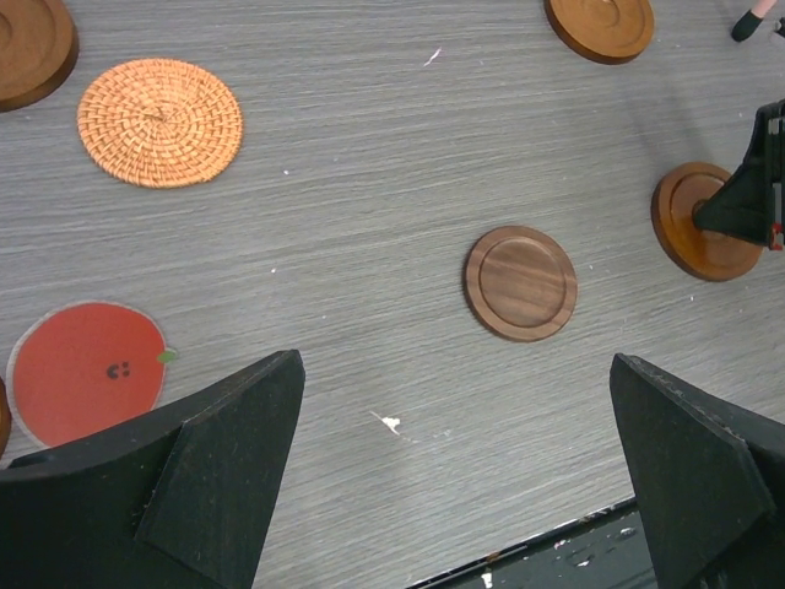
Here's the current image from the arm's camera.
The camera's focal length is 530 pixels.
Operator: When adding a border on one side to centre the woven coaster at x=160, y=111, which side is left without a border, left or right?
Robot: right
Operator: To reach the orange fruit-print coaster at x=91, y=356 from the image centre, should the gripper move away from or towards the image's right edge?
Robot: away from
